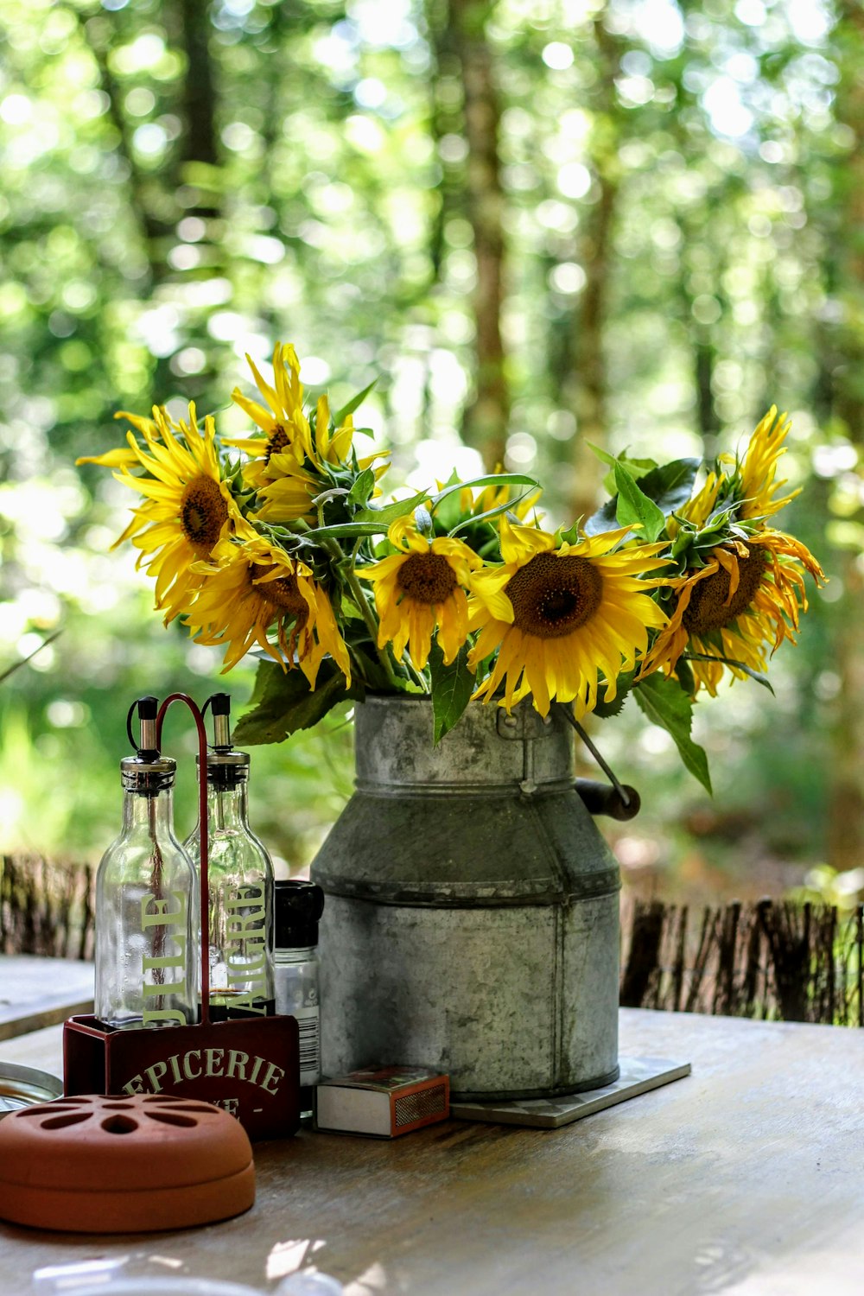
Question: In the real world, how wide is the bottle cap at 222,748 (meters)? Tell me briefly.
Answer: My estimate is 0.03 m.

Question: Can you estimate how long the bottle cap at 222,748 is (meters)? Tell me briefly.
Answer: Somewhere around 0.06 m.

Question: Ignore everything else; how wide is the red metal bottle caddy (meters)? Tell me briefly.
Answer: Probably around 0.14 m.

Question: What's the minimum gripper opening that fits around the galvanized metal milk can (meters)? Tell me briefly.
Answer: I'd say 0.20 m.

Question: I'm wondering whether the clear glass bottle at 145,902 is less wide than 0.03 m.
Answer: No

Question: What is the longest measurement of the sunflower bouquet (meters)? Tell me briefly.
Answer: Probably 0.43 m.

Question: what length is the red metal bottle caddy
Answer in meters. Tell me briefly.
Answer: close to 0.27 m

